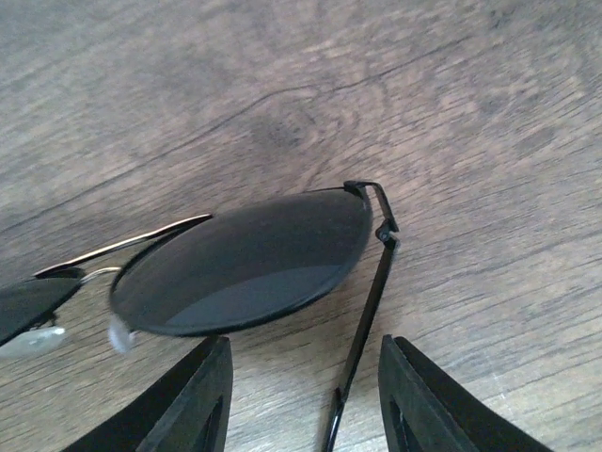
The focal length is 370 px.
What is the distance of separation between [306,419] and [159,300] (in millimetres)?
66

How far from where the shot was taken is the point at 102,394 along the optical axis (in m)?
0.110

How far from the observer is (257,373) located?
10.6cm

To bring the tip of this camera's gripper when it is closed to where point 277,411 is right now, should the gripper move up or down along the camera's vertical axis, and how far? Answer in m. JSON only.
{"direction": "down", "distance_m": 0.020}

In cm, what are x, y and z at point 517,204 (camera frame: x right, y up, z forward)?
(6.0, 0.6, 10.0)

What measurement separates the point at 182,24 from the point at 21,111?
0.184ft

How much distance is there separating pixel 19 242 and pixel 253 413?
88 mm

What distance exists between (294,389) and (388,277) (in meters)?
0.042

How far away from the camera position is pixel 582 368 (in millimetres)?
99

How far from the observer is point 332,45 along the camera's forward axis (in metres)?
0.103

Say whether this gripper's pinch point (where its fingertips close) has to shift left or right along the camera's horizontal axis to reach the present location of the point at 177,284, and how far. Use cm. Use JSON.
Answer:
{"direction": "left", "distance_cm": 2.3}

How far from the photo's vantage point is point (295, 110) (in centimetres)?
10.4

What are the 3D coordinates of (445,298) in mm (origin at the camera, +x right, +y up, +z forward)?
(41, -20, 102)

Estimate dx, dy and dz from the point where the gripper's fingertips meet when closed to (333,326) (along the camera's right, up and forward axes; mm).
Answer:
(8, 6, 9)

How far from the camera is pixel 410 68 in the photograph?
0.331 ft

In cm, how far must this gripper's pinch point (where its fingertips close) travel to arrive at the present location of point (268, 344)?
1.5

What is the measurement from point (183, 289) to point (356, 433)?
74 mm

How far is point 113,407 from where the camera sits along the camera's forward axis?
0.361 feet

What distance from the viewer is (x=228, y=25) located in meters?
0.105

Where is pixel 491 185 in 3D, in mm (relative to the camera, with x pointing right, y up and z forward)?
(53, 11, 100)

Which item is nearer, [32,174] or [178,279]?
[178,279]

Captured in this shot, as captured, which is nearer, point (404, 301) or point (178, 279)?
point (178, 279)

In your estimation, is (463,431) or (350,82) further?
(350,82)

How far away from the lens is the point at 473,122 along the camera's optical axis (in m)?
0.100

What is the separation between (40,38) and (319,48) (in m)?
0.084
